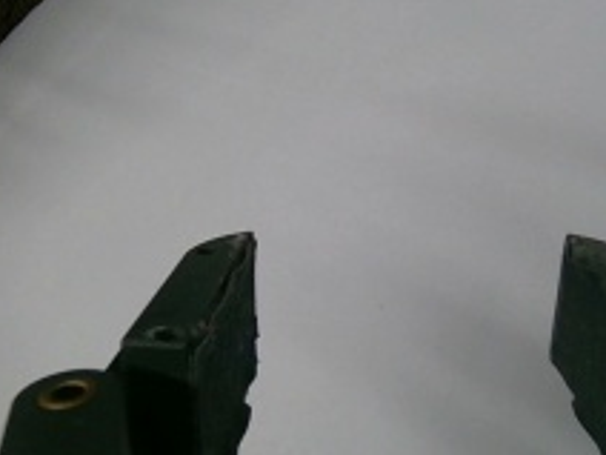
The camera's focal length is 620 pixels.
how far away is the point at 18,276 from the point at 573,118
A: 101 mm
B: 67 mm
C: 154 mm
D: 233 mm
D: 233 mm
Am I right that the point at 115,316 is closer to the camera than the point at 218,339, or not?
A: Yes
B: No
B: No
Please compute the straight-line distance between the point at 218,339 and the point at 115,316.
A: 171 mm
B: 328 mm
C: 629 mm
A: 171 mm
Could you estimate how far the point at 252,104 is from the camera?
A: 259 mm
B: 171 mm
A: 259 mm
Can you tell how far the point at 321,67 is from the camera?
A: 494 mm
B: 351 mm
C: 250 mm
C: 250 mm
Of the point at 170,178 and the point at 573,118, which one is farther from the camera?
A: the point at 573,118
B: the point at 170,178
B: the point at 170,178
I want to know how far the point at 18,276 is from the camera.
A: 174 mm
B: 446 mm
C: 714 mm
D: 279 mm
D: 279 mm
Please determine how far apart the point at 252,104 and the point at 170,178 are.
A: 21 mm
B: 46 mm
B: 46 mm
